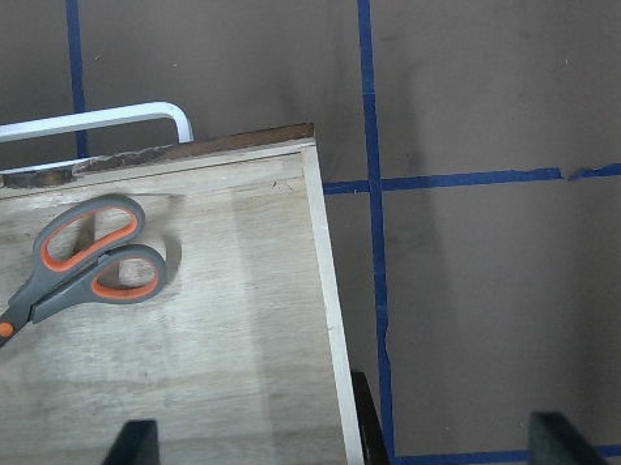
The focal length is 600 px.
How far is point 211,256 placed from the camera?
0.408 meters

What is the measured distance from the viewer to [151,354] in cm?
40.8

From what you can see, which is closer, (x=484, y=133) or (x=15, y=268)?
(x=15, y=268)

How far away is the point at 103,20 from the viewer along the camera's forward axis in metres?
0.498

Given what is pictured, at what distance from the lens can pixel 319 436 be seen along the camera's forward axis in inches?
15.94

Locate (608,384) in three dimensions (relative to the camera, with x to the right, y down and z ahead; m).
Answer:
(0.253, 0.129, 0.524)

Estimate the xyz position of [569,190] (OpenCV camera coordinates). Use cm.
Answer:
(21.6, -3.6, 50.8)

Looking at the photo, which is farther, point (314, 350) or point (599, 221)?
point (599, 221)

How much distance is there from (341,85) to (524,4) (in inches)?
6.48

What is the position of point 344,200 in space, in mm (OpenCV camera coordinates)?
(29, -27, 512)

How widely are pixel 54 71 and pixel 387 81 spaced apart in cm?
28.2

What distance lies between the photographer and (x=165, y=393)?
0.408 meters

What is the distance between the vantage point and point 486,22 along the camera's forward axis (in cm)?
49.6

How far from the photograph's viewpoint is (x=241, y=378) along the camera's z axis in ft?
1.334

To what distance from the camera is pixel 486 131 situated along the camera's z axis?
0.504m

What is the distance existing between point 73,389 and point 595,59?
47.6cm

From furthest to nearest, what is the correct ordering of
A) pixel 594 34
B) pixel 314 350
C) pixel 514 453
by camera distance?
pixel 514 453 → pixel 594 34 → pixel 314 350

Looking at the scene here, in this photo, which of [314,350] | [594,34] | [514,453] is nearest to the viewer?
[314,350]

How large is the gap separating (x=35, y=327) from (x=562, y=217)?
1.369 ft

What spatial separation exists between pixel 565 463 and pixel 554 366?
0.429 meters

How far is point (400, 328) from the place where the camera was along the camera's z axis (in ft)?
1.712

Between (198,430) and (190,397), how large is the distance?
2.2cm

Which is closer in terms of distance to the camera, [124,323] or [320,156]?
[124,323]
